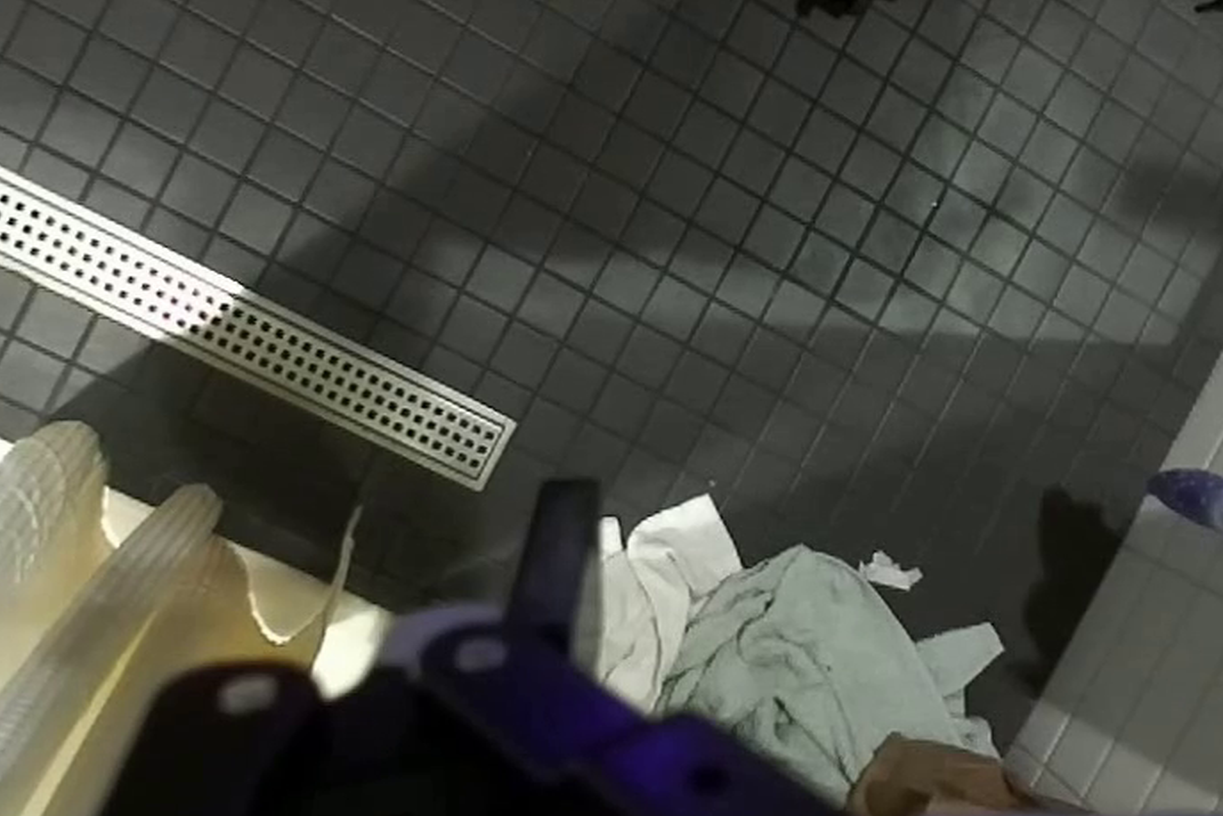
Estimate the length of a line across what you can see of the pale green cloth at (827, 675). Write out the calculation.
Real span: about 34.5 cm
Edge pixels: (692, 618), (991, 746)
Span in pixels = sqrt((991 - 692)^2 + (746 - 618)^2) = 325 px
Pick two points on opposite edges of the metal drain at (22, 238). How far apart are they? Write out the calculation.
Real span: about 7.7 cm
Edge pixels: (8, 268), (46, 191)
Span in pixels = sqrt((46 - 8)^2 + (268 - 191)^2) = 86 px
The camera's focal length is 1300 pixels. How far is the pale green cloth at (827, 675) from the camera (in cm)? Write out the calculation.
Depth = focal length * real span / span in pixels = 1300 * 34.5 / 325 = 138.0 cm
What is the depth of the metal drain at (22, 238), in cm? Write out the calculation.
Depth = focal length * real span / span in pixels = 1300 * 7.7 / 86 = 116.4 cm
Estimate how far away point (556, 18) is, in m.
1.225
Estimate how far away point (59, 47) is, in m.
1.153
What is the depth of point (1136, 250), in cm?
136.9
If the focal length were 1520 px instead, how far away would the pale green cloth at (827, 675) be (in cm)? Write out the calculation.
Depth = focal length * real span / span in pixels = 1520 * 34.5 / 325 = 161.4 cm
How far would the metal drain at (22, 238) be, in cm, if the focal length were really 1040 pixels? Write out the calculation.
Depth = focal length * real span / span in pixels = 1040 * 7.7 / 86 = 93.1 cm
